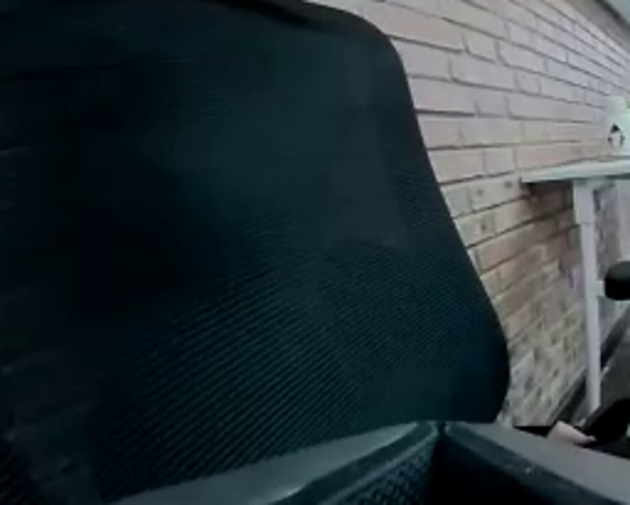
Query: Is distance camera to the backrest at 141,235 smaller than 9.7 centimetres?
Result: No.
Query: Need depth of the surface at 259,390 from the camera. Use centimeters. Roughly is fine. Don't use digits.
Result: Twenty-four centimetres.
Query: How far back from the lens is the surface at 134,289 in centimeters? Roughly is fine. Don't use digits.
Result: Twenty-three centimetres.
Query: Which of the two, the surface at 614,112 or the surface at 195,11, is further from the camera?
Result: The surface at 614,112.
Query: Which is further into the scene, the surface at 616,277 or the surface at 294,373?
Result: The surface at 616,277.
